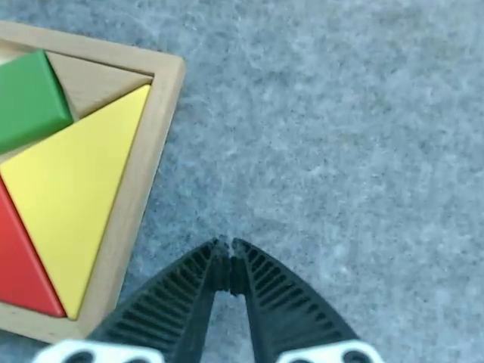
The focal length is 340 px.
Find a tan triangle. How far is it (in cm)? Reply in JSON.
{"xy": [91, 85], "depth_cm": 14.2}
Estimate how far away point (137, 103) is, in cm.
13.9
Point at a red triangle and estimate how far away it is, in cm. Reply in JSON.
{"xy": [26, 286], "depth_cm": 12.6}
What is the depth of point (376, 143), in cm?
14.4
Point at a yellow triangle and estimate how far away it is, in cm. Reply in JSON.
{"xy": [63, 181], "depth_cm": 13.3}
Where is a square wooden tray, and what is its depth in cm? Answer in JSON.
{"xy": [19, 38], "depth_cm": 14.8}
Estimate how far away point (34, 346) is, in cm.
13.0
